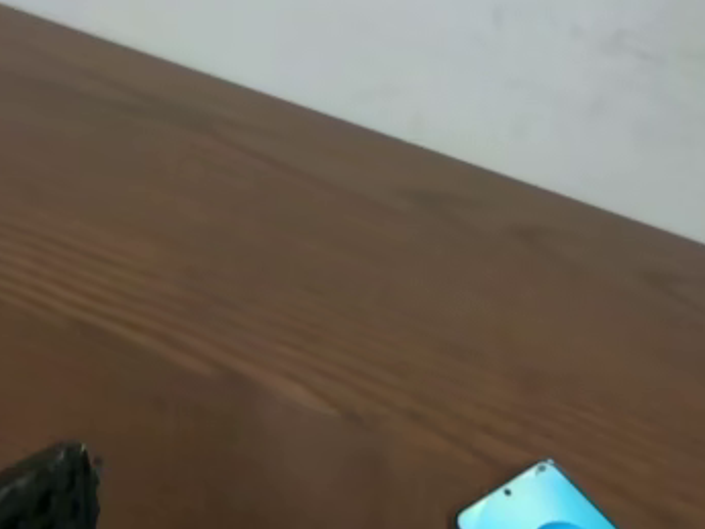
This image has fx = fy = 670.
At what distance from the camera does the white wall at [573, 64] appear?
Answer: 547 mm
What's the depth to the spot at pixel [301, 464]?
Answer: 297 mm
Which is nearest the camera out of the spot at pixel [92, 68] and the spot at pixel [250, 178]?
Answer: The spot at pixel [250, 178]
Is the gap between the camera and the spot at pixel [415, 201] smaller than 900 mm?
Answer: Yes
